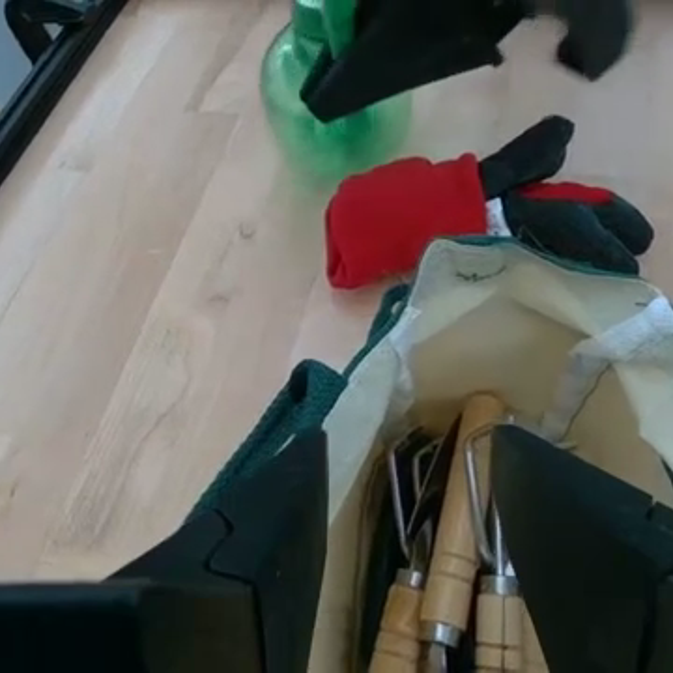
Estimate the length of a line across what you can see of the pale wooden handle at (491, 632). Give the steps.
True span: about 1.6 cm
Opposite edges: (475, 632), (522, 632)
Span in pixels = 522 - 475 = 47 px
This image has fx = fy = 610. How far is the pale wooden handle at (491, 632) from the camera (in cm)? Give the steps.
Distance = focal length * true span / span in pixels = 610 * 1.6 / 47 = 20.8 cm
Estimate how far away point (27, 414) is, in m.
0.336
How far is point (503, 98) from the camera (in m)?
0.420
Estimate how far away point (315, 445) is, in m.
0.096
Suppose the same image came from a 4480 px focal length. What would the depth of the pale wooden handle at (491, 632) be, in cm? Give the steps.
Distance = focal length * true span / span in pixels = 4480 * 1.6 / 47 = 152.5 cm
